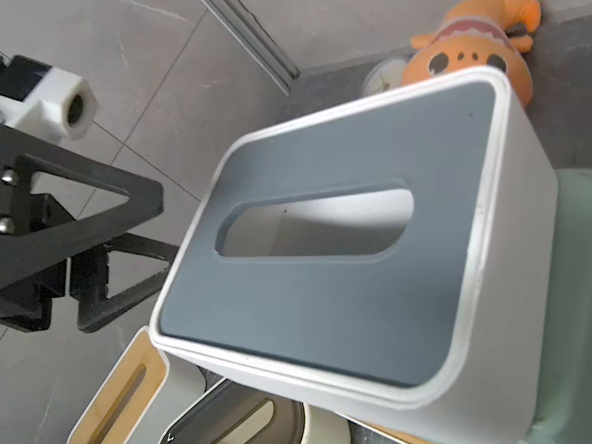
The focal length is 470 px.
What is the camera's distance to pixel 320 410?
396 mm

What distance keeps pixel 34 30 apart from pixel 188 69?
21.9 cm

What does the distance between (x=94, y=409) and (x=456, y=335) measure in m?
0.609

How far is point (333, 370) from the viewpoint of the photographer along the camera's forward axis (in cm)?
15.8

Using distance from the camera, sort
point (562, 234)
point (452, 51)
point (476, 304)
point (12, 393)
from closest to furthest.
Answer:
point (476, 304) → point (562, 234) → point (452, 51) → point (12, 393)

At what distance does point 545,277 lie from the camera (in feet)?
0.565

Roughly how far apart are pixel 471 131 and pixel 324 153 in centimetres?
7.4

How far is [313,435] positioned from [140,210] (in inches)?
9.59

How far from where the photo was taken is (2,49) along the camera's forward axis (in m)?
0.617

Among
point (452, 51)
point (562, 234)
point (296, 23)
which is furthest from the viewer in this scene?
point (296, 23)

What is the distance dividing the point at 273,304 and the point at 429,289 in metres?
0.071

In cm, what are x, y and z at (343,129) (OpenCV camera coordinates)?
(2.3, -4.1, 21.9)

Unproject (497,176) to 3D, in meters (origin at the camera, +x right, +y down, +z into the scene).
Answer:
(0.066, -0.014, 0.148)

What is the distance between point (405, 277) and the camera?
15.5cm

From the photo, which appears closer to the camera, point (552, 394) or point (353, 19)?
point (552, 394)

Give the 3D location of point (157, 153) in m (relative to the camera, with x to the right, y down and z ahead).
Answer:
(-0.218, -0.103, 0.755)

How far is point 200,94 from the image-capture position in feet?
2.606

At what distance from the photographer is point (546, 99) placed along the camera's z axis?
0.460 m

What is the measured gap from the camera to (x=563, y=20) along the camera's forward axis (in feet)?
1.673

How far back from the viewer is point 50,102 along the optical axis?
27.4 cm

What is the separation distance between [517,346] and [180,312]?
15.6cm

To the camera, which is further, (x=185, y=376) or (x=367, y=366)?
(x=185, y=376)

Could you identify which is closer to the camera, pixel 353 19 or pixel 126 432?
pixel 126 432
